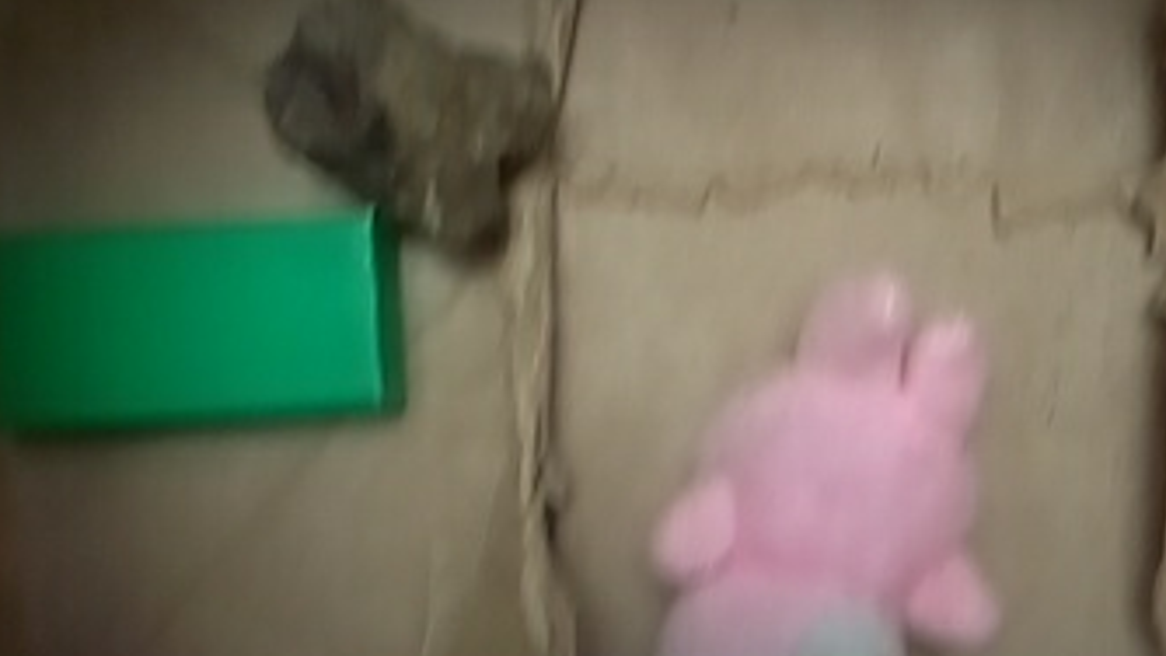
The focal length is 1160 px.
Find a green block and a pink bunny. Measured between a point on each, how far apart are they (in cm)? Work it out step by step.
Green block: pixel (127, 326), depth ~ 17.4 cm
Pink bunny: pixel (811, 549), depth ~ 17.0 cm
Difference across the image ~ 11.0 cm
Depth difference = 17.4 - 17.0 = 0.4 cm
Straight-line distance = sqrt(difference across the image**2 + depth difference**2) = sqrt(11.0**2 + 0.4**2) = 11.0 cm
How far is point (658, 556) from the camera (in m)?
0.178
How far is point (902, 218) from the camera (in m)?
0.198
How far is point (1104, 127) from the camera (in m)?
0.198
